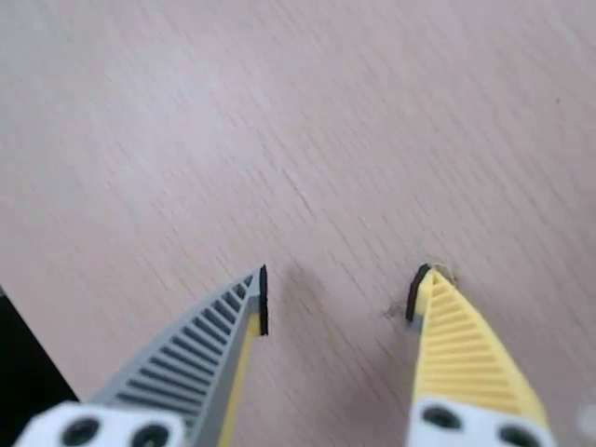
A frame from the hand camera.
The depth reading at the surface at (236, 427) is 13.8 centimetres.
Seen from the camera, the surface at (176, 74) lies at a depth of 12.4 centimetres.
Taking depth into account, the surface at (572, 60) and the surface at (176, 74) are 10.6 centimetres apart.
